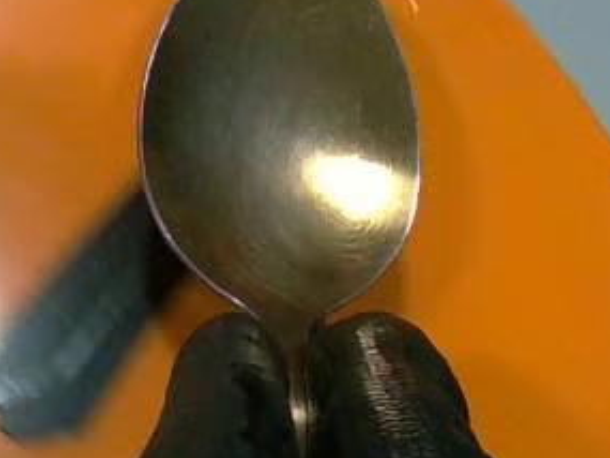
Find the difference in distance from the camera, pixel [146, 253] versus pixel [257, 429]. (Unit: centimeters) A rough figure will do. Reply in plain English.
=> My estimate is 5 centimeters.
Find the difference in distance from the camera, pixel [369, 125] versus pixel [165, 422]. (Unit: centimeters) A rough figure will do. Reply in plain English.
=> My estimate is 5 centimeters.
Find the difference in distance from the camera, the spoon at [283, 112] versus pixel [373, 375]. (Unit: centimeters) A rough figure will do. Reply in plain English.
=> My estimate is 4 centimeters.
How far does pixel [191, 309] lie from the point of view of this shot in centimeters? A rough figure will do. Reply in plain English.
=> Around 12 centimeters.
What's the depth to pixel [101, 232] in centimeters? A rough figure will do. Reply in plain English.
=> It's roughly 12 centimeters from the lens.
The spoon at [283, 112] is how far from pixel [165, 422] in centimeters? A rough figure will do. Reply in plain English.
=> It's about 5 centimeters.
